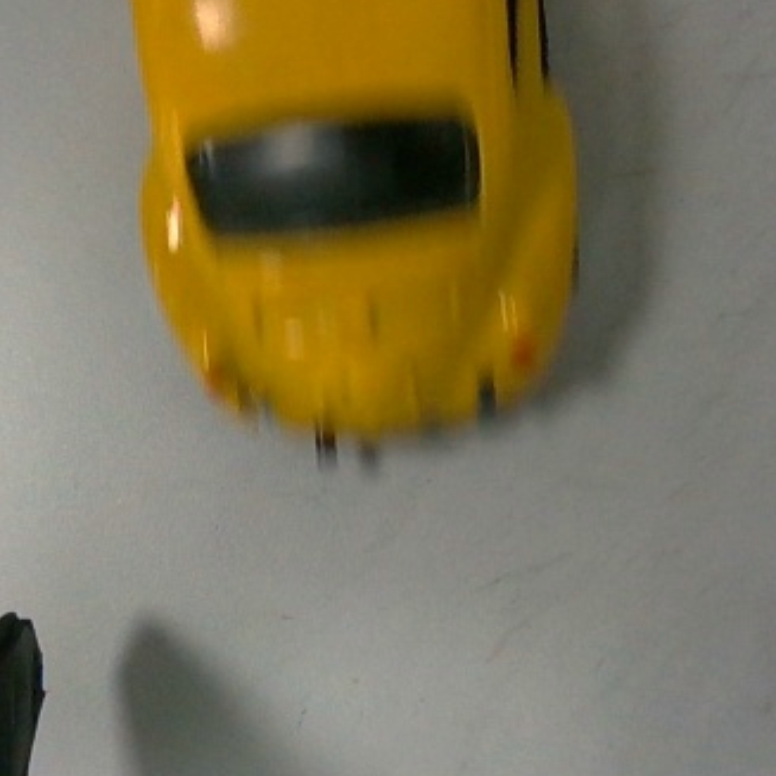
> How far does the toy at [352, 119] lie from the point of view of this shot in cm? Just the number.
8.0
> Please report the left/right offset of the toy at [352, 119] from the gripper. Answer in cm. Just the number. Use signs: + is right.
-0.4
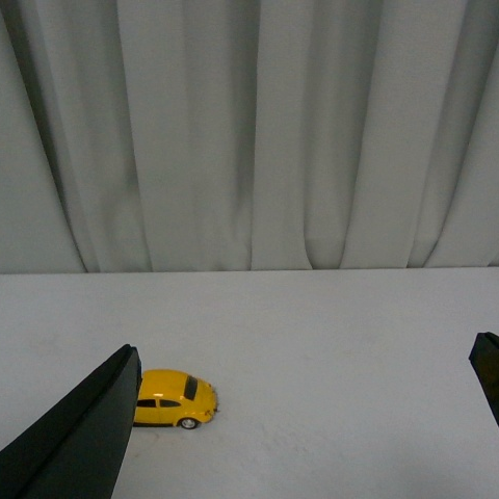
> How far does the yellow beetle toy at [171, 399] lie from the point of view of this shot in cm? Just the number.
35.1
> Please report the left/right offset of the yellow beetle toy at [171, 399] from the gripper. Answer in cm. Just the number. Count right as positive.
-8.0
